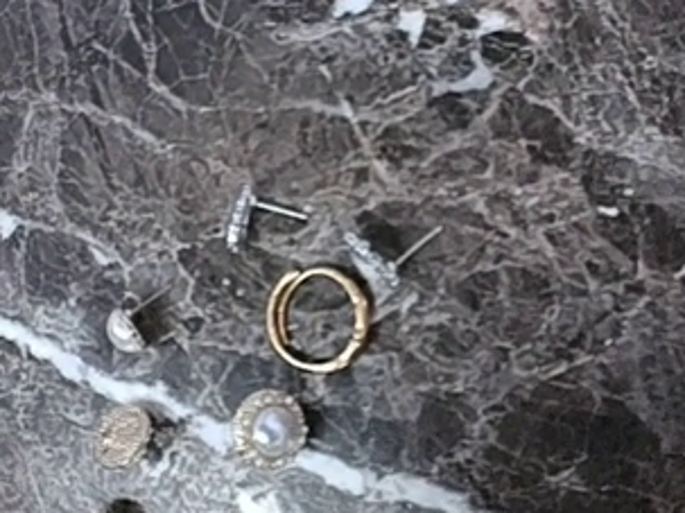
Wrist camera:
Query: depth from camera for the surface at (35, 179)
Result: 177 mm
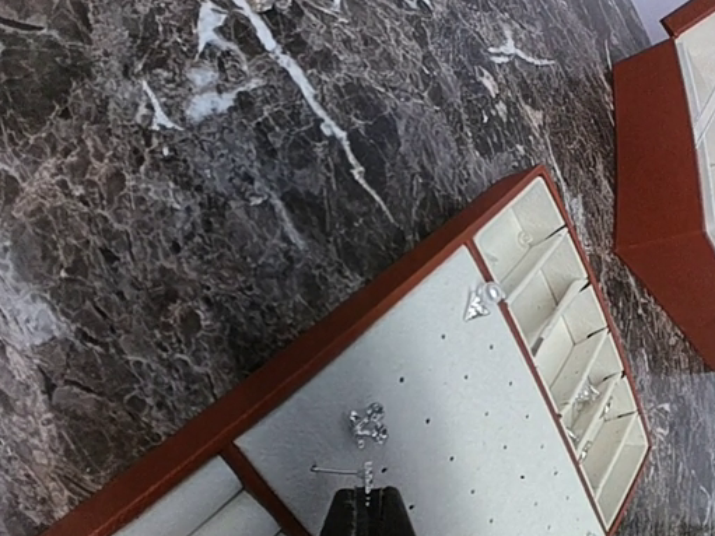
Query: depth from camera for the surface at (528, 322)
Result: 174 mm
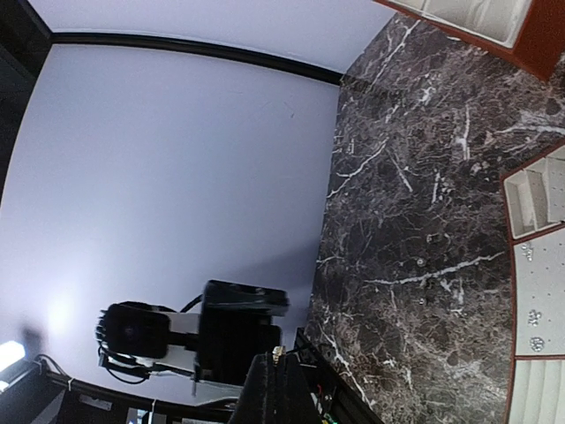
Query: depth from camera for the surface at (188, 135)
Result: 762 mm
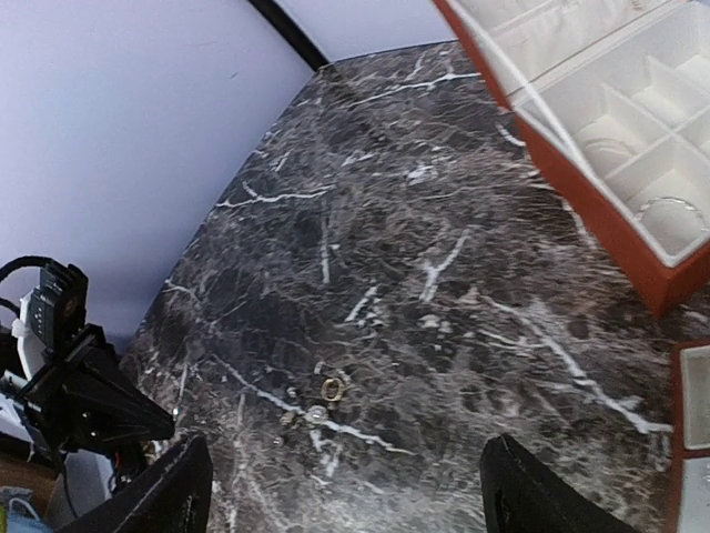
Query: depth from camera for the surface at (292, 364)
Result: 343 mm
